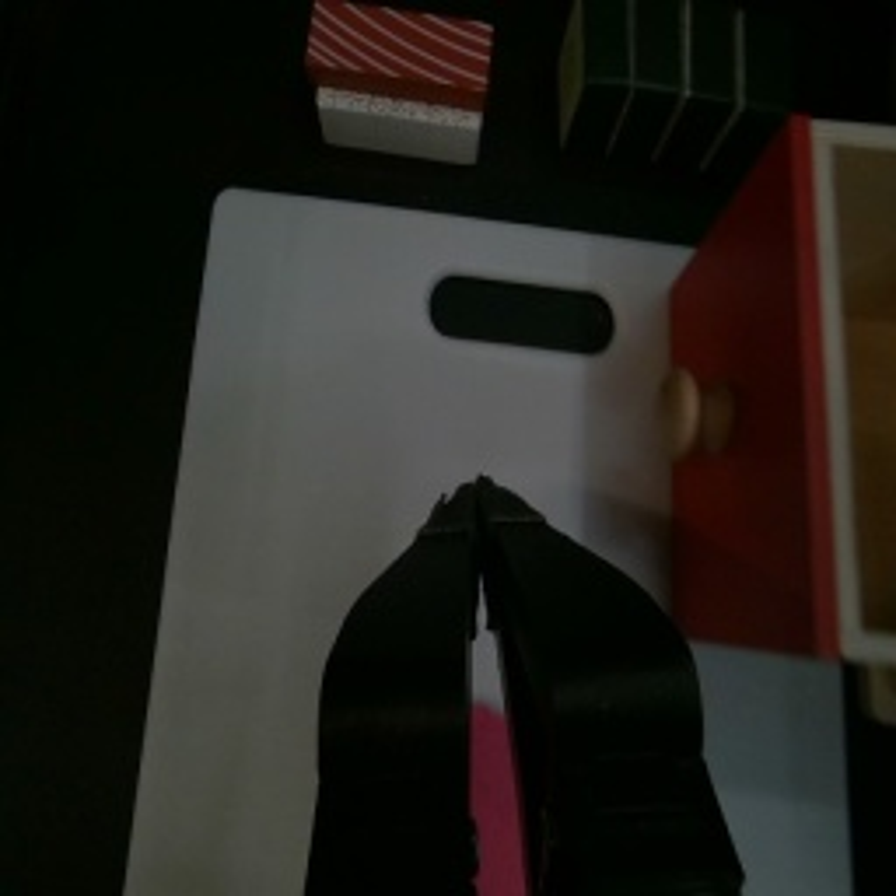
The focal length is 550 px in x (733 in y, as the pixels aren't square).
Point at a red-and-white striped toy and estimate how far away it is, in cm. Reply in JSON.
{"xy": [397, 33], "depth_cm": 21.0}
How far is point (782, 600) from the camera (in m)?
0.139
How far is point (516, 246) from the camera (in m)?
0.223
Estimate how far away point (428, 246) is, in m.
0.222
